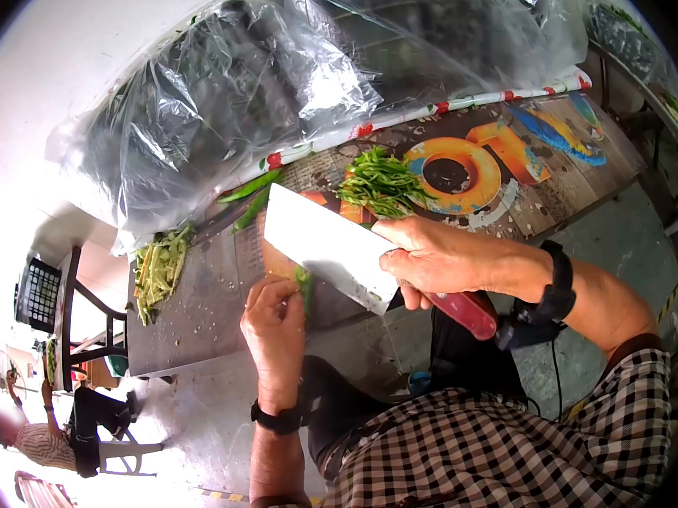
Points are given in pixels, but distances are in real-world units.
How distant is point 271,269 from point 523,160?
0.413 metres

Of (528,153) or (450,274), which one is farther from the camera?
(528,153)

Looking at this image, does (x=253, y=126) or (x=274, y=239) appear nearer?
(x=274, y=239)

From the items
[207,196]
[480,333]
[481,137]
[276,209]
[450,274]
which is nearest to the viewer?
[450,274]

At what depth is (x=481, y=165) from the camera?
32.4 centimetres

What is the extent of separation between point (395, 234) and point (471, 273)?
0.238 ft

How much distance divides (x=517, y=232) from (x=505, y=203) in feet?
0.144

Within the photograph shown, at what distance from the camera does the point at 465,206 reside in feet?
1.007

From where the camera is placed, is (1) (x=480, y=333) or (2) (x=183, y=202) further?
(2) (x=183, y=202)

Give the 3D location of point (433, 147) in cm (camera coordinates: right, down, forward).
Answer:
(14.4, -16.2, 35.5)

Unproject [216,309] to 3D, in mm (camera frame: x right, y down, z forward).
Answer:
(-182, 83, 353)

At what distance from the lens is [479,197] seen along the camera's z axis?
306 mm

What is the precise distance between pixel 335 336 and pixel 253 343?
2.708ft

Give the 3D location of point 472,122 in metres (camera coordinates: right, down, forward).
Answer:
(0.229, -0.226, 0.360)

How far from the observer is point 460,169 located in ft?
1.087

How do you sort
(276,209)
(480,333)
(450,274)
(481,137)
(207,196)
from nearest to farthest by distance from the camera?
(450,274) → (480,333) → (276,209) → (481,137) → (207,196)

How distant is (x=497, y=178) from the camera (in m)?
0.310

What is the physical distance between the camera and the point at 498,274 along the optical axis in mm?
165

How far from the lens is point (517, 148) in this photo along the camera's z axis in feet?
1.035

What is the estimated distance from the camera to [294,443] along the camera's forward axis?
24.8 centimetres

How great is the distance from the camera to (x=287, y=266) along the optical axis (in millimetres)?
347

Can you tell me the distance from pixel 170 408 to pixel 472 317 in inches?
64.50

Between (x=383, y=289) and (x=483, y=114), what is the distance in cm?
36.9
